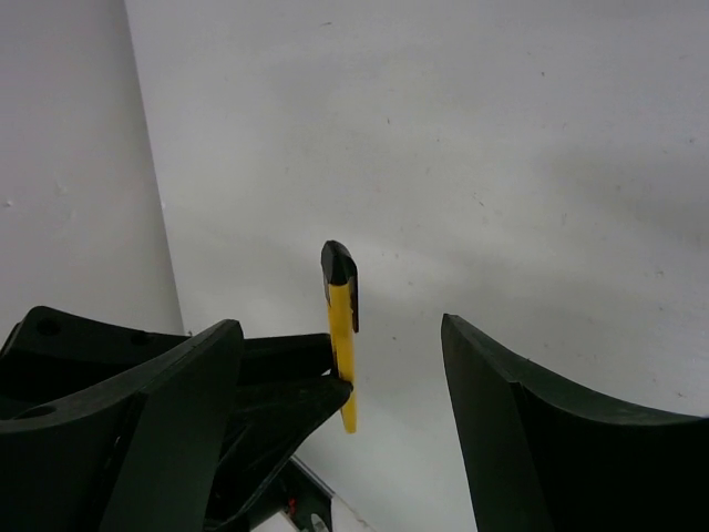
* **the yellow pen at (336, 259) depth value:** 13 cm.
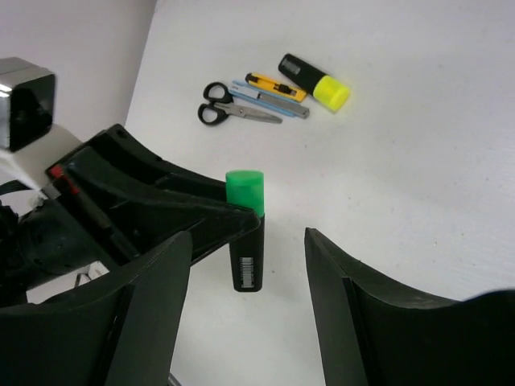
* **the yellow-ended highlighter at (323, 86) depth value:** 33 cm.
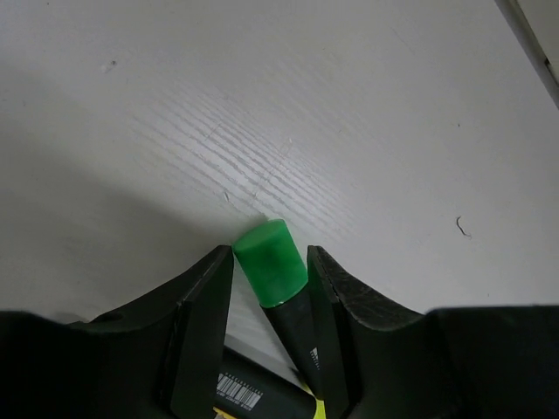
* **the green-ended black highlighter at (271, 261) depth value:** 15 cm.
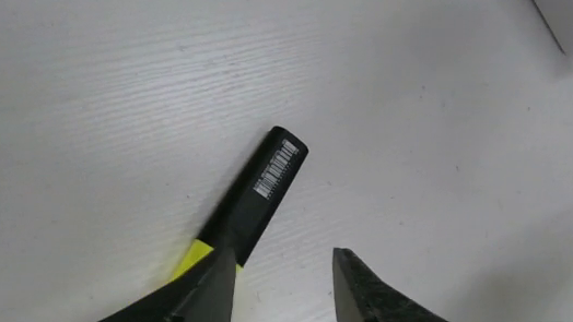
* **the yellow-ended highlighter at (246, 209) depth value:** 21 cm.
